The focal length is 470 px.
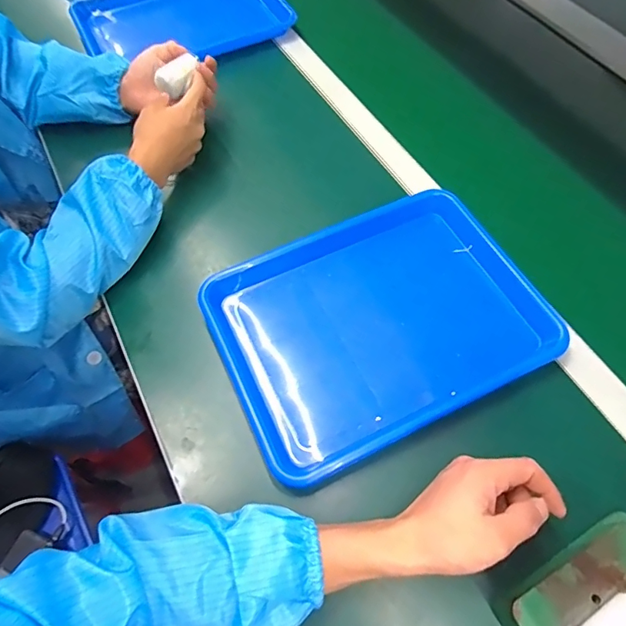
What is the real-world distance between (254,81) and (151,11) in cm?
38.5

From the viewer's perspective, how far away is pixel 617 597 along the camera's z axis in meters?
0.350

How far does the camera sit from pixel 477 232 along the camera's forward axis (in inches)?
21.93

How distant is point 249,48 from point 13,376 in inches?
24.67

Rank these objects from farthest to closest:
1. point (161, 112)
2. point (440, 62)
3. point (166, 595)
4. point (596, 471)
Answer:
point (440, 62) → point (161, 112) → point (596, 471) → point (166, 595)

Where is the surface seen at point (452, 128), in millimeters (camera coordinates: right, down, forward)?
(231, -306, 773)

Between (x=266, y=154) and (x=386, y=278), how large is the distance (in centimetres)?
28.8

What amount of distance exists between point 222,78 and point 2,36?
0.299 metres

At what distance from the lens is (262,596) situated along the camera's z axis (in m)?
0.330

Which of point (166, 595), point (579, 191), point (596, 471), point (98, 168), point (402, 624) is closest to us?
point (166, 595)

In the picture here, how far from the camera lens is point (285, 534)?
0.349 meters

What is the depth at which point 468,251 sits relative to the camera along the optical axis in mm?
559

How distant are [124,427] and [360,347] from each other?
1.785ft

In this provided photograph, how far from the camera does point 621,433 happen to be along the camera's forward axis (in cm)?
46.3

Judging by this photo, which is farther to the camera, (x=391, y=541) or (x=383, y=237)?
(x=383, y=237)

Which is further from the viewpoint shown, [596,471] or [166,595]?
[596,471]

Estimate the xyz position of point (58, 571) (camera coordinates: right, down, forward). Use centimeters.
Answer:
(-16.7, 17.0, 30.7)

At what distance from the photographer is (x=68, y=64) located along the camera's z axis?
658mm

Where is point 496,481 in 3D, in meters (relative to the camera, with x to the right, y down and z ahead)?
(0.141, 0.129, 0.360)

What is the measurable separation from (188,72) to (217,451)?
497 millimetres

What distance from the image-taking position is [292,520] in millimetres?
365

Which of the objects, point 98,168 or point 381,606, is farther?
point 98,168

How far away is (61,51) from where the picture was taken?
0.652m
